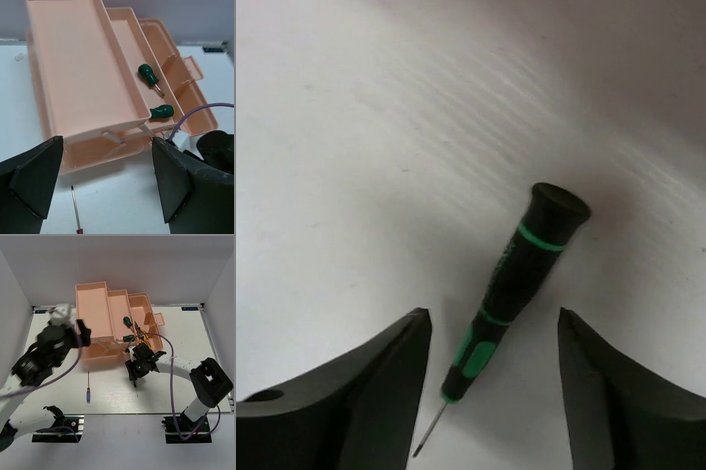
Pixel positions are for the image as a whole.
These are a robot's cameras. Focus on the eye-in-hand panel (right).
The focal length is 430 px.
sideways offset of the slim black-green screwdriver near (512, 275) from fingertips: right 7 mm
